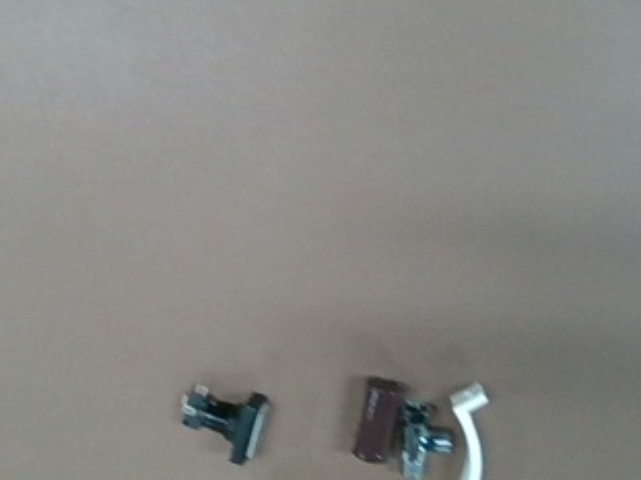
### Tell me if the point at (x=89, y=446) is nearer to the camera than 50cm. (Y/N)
N

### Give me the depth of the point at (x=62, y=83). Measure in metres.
0.60m

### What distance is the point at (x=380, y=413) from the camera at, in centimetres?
63cm

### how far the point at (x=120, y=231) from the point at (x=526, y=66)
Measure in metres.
0.33m

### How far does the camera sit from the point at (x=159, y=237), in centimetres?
63cm

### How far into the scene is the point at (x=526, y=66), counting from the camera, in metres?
0.61m

